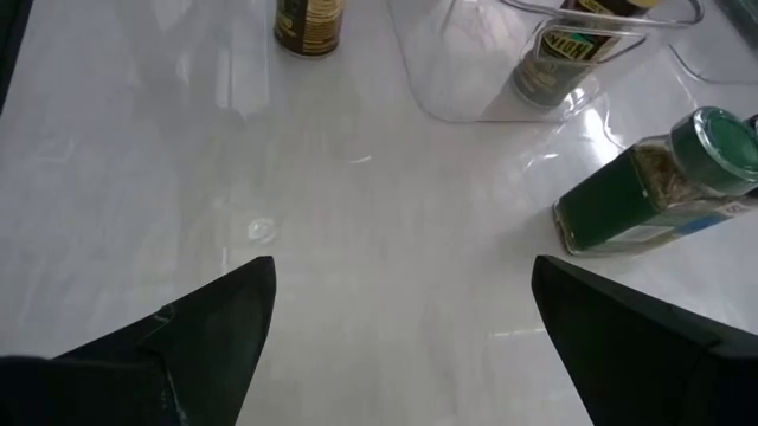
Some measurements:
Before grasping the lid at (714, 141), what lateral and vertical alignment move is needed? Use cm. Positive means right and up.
[14.9, 2.4]
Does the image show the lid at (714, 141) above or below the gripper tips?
above
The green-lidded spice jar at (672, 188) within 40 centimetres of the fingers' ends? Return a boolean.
true
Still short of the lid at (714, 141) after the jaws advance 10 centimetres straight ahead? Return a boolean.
false
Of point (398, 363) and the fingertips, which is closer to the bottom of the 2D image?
point (398, 363)
